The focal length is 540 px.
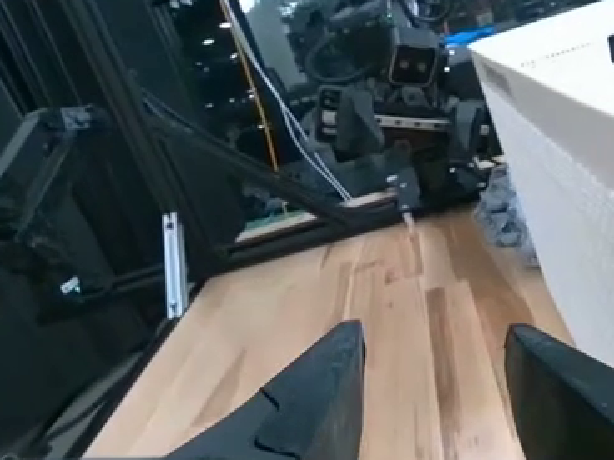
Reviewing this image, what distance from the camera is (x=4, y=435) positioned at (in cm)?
234.8

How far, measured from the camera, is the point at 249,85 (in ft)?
11.707

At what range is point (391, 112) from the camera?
543mm

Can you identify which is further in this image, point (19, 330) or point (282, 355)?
point (19, 330)

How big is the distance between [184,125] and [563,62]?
543 mm

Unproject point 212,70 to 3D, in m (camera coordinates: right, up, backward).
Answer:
(-0.579, 1.009, -3.594)

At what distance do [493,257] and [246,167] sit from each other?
0.392 meters

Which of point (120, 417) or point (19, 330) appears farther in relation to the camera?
point (19, 330)

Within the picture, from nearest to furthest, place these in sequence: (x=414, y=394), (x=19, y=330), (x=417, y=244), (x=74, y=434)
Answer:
(x=414, y=394) → (x=74, y=434) → (x=417, y=244) → (x=19, y=330)

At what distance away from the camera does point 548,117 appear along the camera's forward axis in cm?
18.4

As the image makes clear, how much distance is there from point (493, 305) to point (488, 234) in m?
0.146

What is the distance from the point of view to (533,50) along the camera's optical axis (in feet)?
1.321

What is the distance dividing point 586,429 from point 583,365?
1.3cm

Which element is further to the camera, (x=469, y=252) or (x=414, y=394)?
(x=469, y=252)

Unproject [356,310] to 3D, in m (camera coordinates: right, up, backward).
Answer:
(0.052, -0.084, -0.555)

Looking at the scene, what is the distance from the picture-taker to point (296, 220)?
2.830ft

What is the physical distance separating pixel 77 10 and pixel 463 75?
1.587 feet

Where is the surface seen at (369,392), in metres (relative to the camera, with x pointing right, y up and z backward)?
(0.050, -0.128, -0.419)

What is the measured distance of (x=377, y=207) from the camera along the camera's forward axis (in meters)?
0.776

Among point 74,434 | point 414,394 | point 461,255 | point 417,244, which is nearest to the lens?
point 414,394

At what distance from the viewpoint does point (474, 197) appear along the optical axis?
2.357 ft

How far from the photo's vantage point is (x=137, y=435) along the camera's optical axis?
1.600ft

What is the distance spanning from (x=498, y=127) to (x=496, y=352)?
172mm
